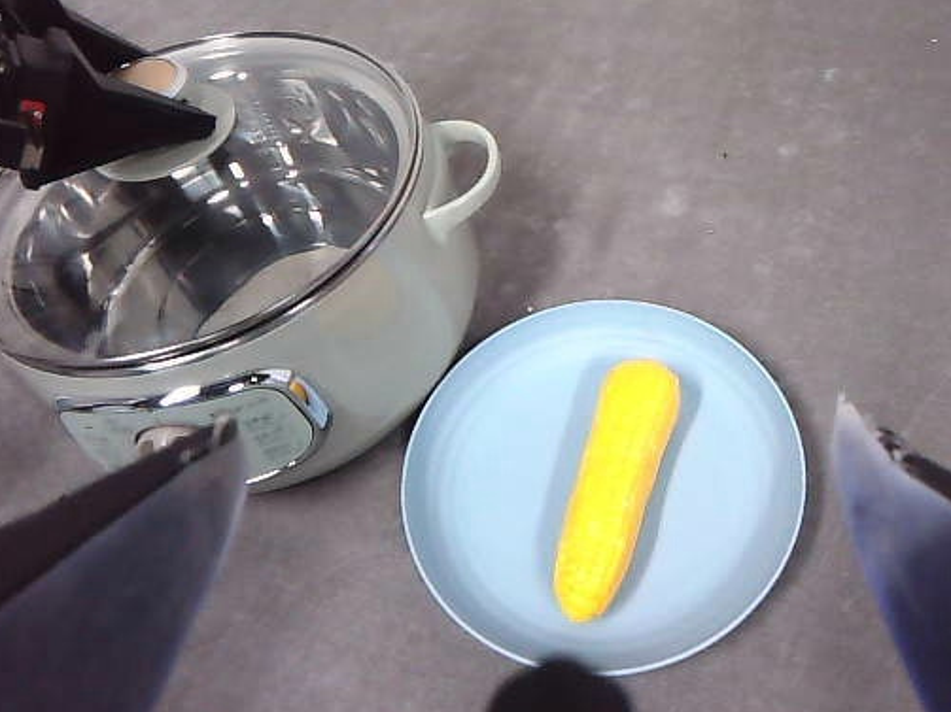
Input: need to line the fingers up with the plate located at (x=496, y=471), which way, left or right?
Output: Left.
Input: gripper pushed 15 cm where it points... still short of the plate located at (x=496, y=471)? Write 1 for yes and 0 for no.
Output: 1
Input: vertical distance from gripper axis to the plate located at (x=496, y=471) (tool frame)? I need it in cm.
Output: Down: 18.6 cm.
